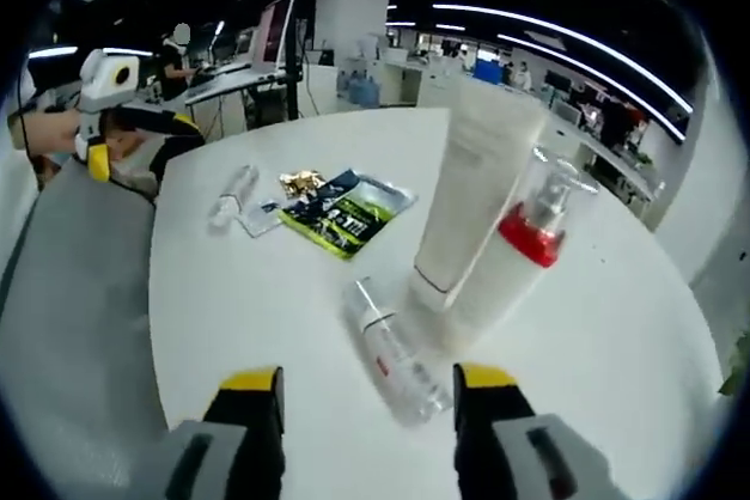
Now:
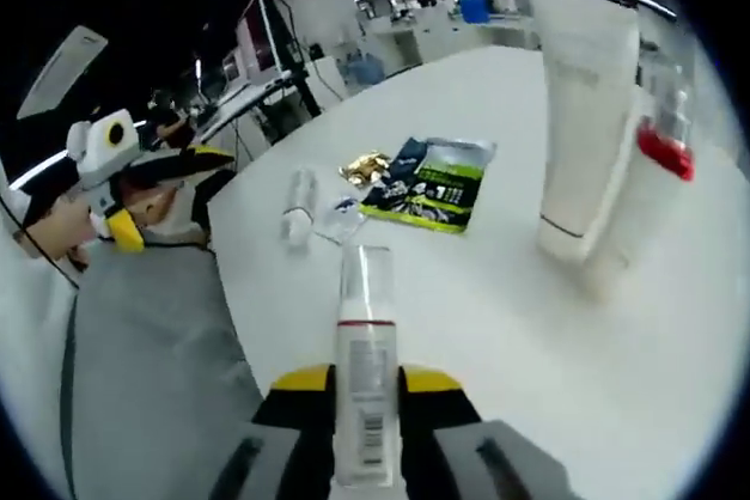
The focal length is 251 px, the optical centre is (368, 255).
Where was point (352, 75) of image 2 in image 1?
[347, 92]
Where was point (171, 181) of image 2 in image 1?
[146, 131]
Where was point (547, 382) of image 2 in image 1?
[376, 399]
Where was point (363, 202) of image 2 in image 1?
[284, 210]
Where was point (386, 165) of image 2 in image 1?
[318, 186]
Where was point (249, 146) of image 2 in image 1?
[225, 123]
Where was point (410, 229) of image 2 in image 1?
[310, 243]
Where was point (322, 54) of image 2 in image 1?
[332, 62]
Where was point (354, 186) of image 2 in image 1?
[285, 194]
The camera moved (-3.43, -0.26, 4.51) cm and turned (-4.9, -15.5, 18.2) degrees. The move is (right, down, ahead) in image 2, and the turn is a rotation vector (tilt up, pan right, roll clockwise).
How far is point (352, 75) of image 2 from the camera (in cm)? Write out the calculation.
Match in image 1: (347, 92)
Lens distortion: too large to triangulate
Estimated depth ~ 296.6 cm
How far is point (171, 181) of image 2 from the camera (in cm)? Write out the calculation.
Match in image 1: (146, 131)
Lens distortion: too large to triangulate
Estimated depth ~ 21.5 cm
